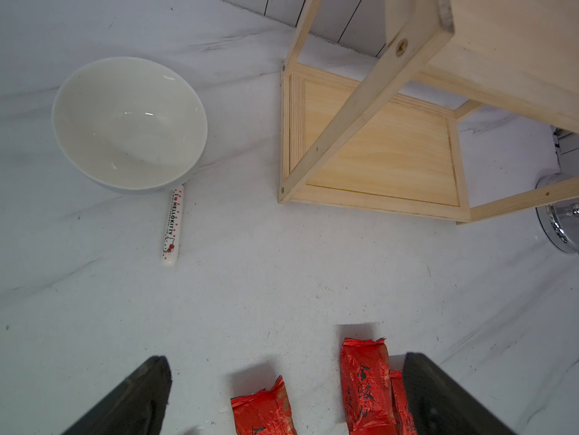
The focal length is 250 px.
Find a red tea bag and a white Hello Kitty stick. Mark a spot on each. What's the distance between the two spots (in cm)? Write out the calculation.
Red tea bag: at (261, 411), depth ≈ 23.6 cm
White Hello Kitty stick: at (169, 255), depth ≈ 25.2 cm
Offset in the image plane ≈ 16.5 cm
Depth offset = 25.2 - 23.6 = 1.6 cm
Total distance = √(offset in the image plane² + depth offset²) = √(16.5² + 1.6²) = 16.6 cm
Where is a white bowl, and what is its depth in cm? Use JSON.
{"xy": [130, 124], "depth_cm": 26.1}
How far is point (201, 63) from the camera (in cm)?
31.6
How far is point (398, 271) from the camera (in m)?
0.34
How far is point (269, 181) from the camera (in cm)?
31.3
